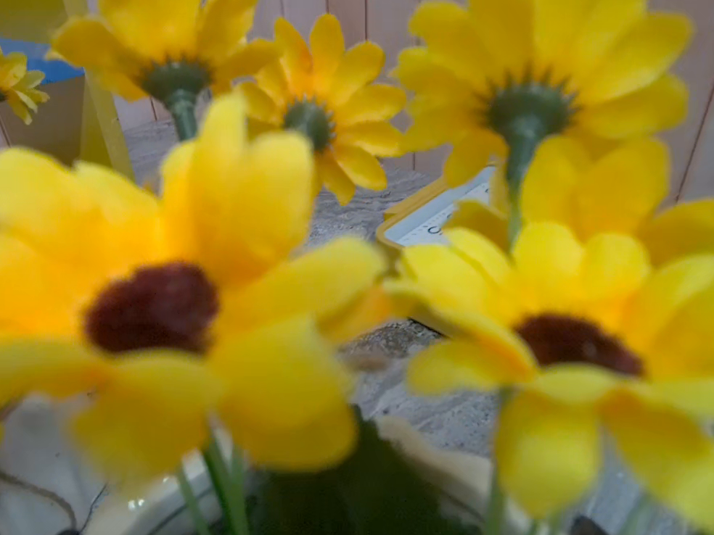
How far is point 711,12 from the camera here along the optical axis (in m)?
0.359

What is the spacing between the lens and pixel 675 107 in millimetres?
108

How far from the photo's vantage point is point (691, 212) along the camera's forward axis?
88mm

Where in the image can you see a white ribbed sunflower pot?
(130, 524)

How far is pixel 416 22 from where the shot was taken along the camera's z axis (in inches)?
4.53

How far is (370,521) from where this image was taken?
0.075m

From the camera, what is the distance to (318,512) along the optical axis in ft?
0.248

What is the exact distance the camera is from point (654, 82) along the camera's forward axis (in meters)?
0.106
